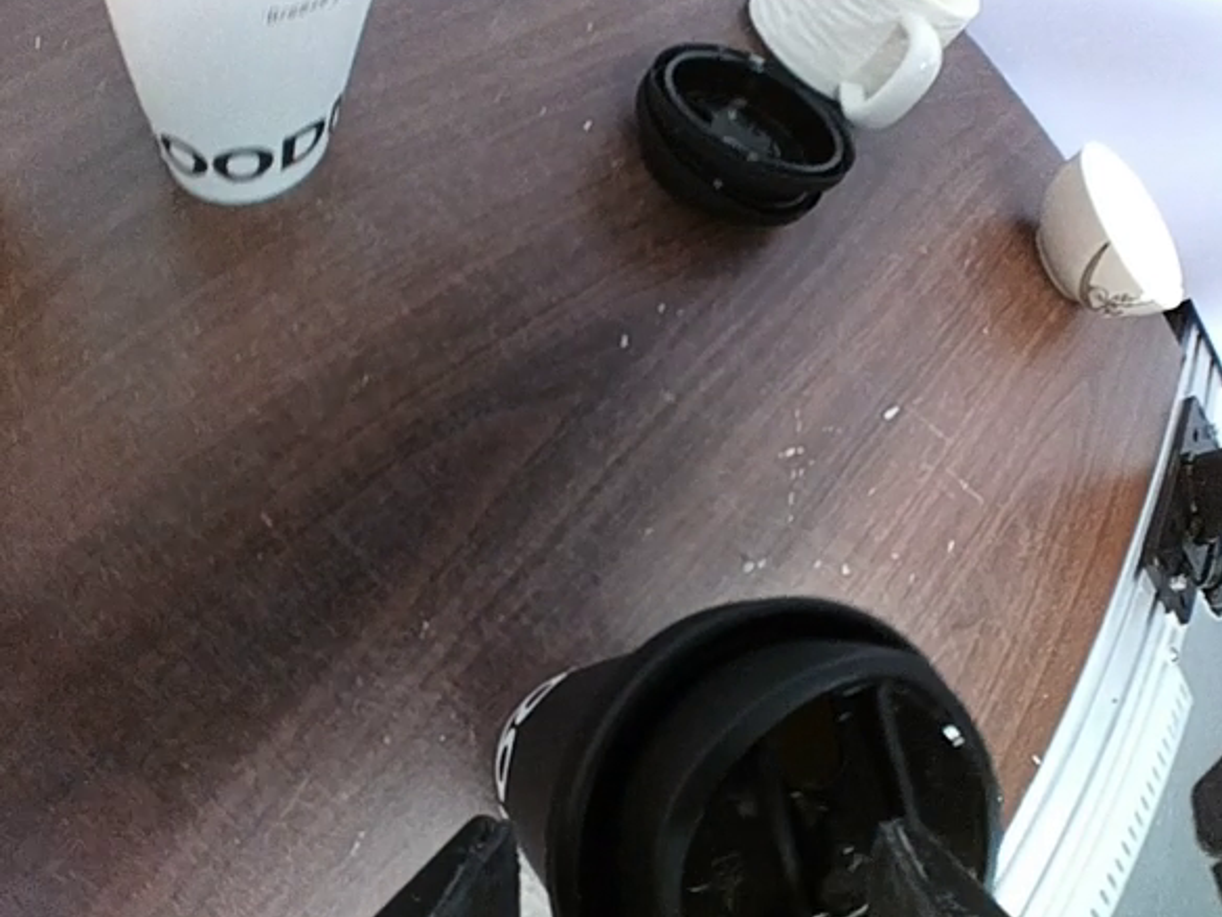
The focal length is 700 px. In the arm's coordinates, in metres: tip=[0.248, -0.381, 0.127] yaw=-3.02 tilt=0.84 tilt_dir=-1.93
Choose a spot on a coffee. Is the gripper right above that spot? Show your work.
Coffee: pixel (764, 796)
Going straight down, the gripper lands at: (696, 856)
Gap right in the picture: about 0.013 m
Gap up in the picture: about 0.007 m
Picture right, in the arm's axes = (cos(yaw), sin(yaw)) = (cos(-3.02), sin(-3.02)) = (-0.993, -0.121)
Picture up, in the arm's axes = (-sin(yaw), cos(yaw)) = (0.121, -0.993)
Move = gap right * picture right + gap up * picture up = 0.013 * (-0.993, -0.121) + 0.007 * (0.121, -0.993) = (-0.012, -0.009) m
New position = tip + move = (0.248, -0.381) + (-0.012, -0.009) = (0.236, -0.390) m
Length of the move = sqrt((-0.012)^2 + (-0.009)^2) = 0.015 m
Lined up (within 0.02 m)? 0.015 < 0.02, so yes
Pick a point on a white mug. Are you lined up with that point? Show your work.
White mug: pixel (863, 28)
Going straight down, the gripper lands at: (696, 856)
Gap right in the picture: about 0.117 m
Gap up in the picture: about 0.321 m
Picture right, in the arm's axes = (cos(yaw), sin(yaw)) = (cos(-3.02), sin(-3.02)) = (-0.993, -0.121)
Picture up, in the arm's axes = (-sin(yaw), cos(yaw)) = (0.121, -0.993)
Move = gap right * picture right + gap up * picture up = 0.117 * (-0.993, -0.121) + 0.321 * (0.121, -0.993) = (-0.077, -0.333) m
New position = tip + move = (0.248, -0.381) + (-0.077, -0.333) = (0.171, -0.714) m
Length of the move = sqrt((-0.077)^2 + (-0.333)^2) = 0.342 m
Lined up (within 0.02 m)? 0.342 >= 0.02, so no
